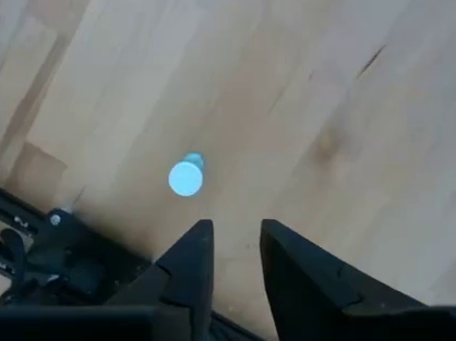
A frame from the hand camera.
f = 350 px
* **the pale cap horizontal side vs hand:** Left
* **the pale cap forward distance from tips along the approach axis:** 17cm
